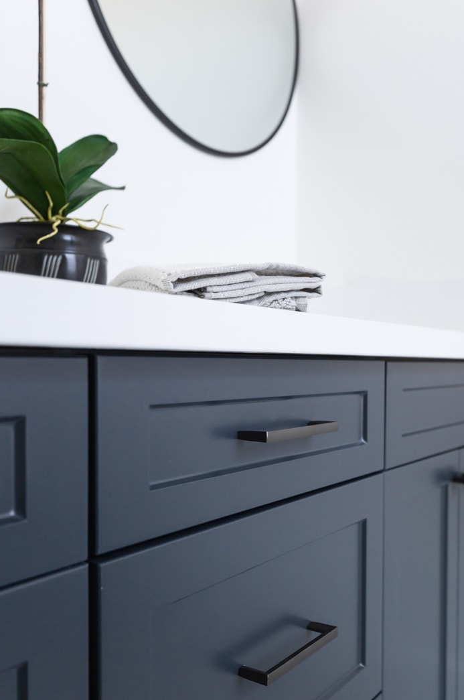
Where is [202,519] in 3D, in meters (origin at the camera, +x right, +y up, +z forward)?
(-0.03, -0.15, 0.54)

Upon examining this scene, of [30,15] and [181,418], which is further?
[30,15]

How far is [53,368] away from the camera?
16.9 inches

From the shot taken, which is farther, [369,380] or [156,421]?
[369,380]

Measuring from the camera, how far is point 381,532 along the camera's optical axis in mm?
818

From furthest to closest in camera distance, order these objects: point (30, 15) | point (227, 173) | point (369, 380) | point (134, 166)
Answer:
point (227, 173) > point (134, 166) > point (30, 15) > point (369, 380)

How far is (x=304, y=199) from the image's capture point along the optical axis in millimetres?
1698

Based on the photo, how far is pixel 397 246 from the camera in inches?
61.3

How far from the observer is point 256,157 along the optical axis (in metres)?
1.54

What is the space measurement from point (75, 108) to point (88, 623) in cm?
87

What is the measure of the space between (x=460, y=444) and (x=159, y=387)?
0.74 m

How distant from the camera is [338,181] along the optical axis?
165 centimetres

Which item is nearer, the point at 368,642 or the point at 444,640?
the point at 368,642

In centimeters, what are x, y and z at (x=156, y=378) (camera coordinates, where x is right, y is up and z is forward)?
(-6, -2, 50)

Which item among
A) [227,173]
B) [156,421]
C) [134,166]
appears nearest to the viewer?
[156,421]

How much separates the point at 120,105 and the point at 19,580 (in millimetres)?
951

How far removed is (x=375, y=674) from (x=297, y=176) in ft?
4.17

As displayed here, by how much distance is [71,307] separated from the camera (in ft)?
1.38

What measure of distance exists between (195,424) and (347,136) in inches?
51.4

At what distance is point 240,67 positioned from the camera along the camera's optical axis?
4.77 ft

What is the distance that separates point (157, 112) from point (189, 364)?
0.84 m

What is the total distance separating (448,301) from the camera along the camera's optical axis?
1.48 m

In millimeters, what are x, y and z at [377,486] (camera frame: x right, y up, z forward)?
(188, -177, 813)
